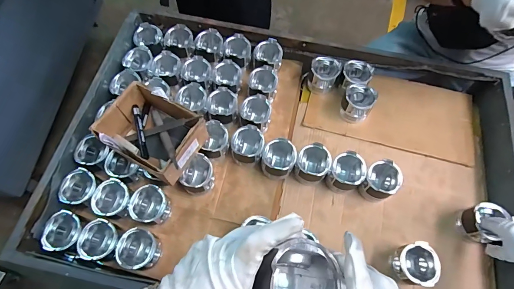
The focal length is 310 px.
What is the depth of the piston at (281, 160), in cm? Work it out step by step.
Edges: (278, 138), (278, 179)
Physical size ≈ 10.5 cm
Size in pixels = 179 - 138 = 41 px
Distance from the camera = focal length × physical size / size in pixels = 310 × 10.5 / 41 = 79.4 cm
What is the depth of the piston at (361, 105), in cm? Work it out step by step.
Edges: (341, 100), (376, 100)
Physical size ≈ 9.9 cm
Size in pixels = 376 - 341 = 35 px
Distance from the camera = focal length × physical size / size in pixels = 310 × 9.9 / 35 = 87.7 cm
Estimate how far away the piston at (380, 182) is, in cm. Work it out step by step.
Edges: (392, 161), (371, 201)
Physical size ≈ 11.4 cm
Size in pixels = √((392 - 371)² + (201 - 161)²) = 45 px
Distance from the camera = focal length × physical size / size in pixels = 310 × 11.4 / 45 = 78.5 cm
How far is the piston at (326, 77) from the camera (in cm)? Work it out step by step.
Edges: (323, 56), (323, 93)
Physical size ≈ 10.8 cm
Size in pixels = 93 - 56 = 37 px
Distance from the camera = focal length × physical size / size in pixels = 310 × 10.8 / 37 = 90.5 cm
